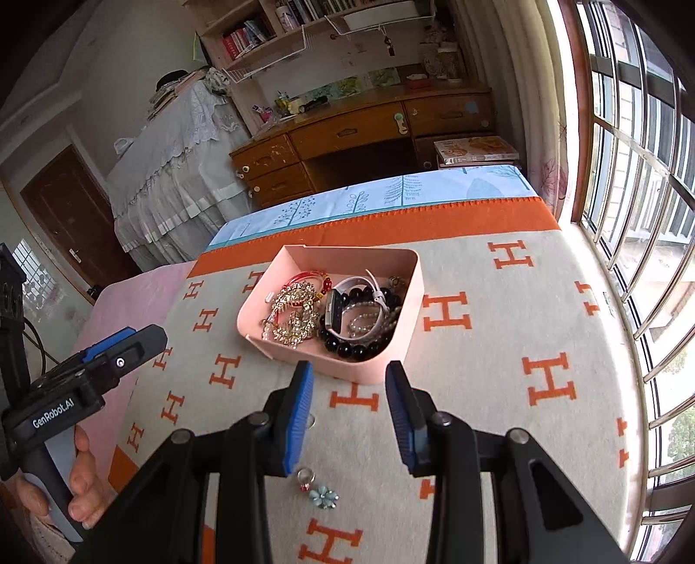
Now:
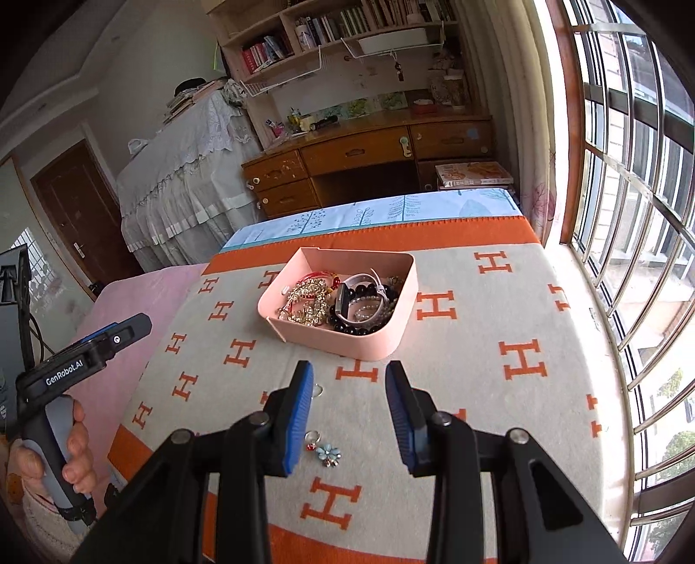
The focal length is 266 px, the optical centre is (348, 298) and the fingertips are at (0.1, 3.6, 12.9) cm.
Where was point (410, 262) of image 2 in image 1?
[413, 258]
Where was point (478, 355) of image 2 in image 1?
[497, 375]
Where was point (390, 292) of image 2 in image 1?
[391, 297]
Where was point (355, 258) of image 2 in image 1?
[348, 255]
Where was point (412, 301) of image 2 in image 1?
[418, 307]
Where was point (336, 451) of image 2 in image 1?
[333, 495]
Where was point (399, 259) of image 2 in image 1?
[398, 255]
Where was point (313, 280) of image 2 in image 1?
[300, 284]
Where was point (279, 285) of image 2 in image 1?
[263, 291]
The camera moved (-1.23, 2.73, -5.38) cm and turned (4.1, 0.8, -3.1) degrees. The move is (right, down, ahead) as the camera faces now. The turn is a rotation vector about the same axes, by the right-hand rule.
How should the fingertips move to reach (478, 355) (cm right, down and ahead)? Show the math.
Match in image 1: (497, 375)
Lens distortion: too large to triangulate
Depth ≈ 24.0 cm
Right of the camera ≈ 13.0 cm
Down from the camera ≈ 5.7 cm
Offset = (right, down, depth) − fingertips = (13.0, 5.7, 24.0) − (0.1, 3.6, 12.9) = (12.9, 2.1, 11.1) cm
Between the fingers? no
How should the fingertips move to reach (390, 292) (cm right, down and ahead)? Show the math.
Match in image 1: (391, 297)
Lens distortion: small
With the camera's turn undone = (391, 297) rotated by (-4.1, -0.8, 3.1) degrees = (387, 318)
Parallax in y = 318 − 292 = 26 px
Pixels from centre = 318 − 298 = 20 px
Depth = (focal length × move down − pixels from centre × move ahead) ÷ parallax = (266 × 2.73 − 20 × (-5.38)) ÷ 26 = (726.18 − (-107.6)) ÷ 26 = 833.78 ÷ 26 = 32.1 cm
Right of the camera = (x − centre x) × depth ÷ focal length = (390 − 348) × 32.1 ÷ 266 = 5.1 cm
Down from the camera = (y − centre y) × depth ÷ focal length = (292 − 298) × 32.1 ÷ 266 = -0.7 cm
Offset = (right, down, depth) − fingertips = (5.1, -0.7, 32.1) − (0.1, 3.6, 12.9) = (5.0, -4.3, 19.2) cm
Between the fingers? no
